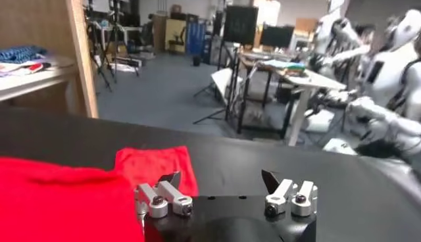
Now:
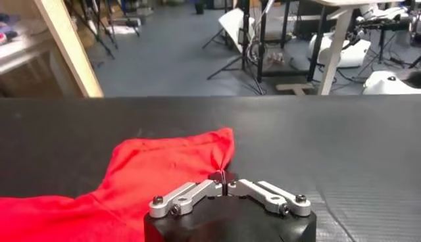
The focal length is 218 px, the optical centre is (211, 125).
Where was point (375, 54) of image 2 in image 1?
[339, 125]
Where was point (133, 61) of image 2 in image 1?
[128, 97]
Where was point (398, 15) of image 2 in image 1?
[340, 99]
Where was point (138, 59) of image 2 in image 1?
[133, 96]
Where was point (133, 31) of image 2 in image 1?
[134, 70]
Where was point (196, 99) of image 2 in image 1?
[181, 133]
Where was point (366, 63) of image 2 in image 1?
[331, 131]
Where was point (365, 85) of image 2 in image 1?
[324, 148]
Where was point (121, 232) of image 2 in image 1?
[134, 187]
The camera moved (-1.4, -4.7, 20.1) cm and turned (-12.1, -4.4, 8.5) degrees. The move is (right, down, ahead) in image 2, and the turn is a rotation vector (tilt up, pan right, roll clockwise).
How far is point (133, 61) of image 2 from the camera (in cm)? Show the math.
Same point in image 1: (128, 97)
Lens distortion: small
Without the rotation = (128, 97) rotated by (12.1, 4.4, -8.5) degrees = (137, 62)
Parallax in x = 137 − 133 = 4 px, too small to triangulate
Estimated depth ≈ 283.4 cm
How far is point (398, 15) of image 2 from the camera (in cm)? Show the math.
Same point in image 1: (340, 99)
Lens distortion: small
Without the rotation = (340, 99) rotated by (12.1, 4.4, -8.5) degrees = (363, 25)
Parallax in x = 363 − 398 = -35 px
Pixels from centre = 363 − 211 = 152 px
Depth = (focal length × move right − pixels from centre × move ahead) / parallax = (218 × (-1.4) − 152 × 20.1) / (-35) = (-305.2 − 3055.2) / (-35) = -3360.4 / (-35) = 96.0 cm
